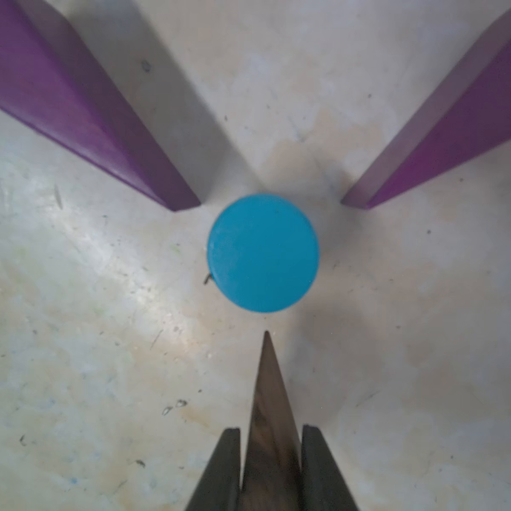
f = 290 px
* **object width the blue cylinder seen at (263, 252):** 3cm
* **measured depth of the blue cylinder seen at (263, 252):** 7cm
